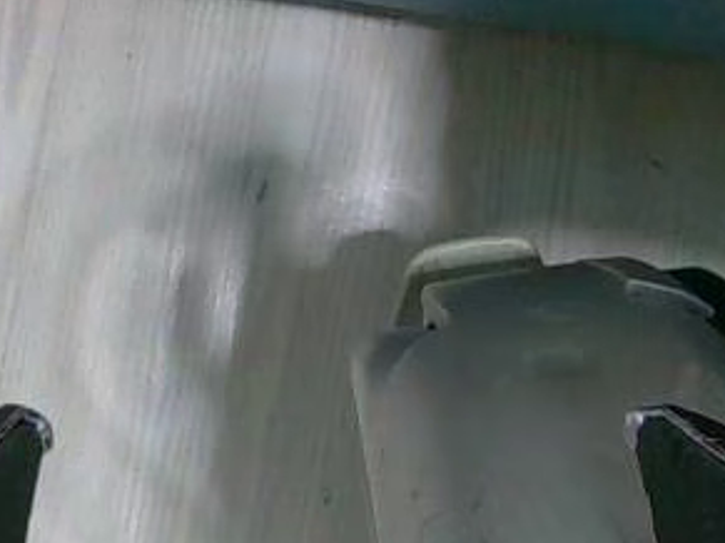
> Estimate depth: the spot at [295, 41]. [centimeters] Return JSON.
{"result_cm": 44.7}
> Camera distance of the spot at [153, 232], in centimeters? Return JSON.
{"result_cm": 45.0}
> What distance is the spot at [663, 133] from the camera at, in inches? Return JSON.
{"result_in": 17.9}
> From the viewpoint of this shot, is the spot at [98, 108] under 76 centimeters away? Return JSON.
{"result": true}
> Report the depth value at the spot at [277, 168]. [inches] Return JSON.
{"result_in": 17.7}
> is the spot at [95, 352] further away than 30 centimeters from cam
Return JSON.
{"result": true}
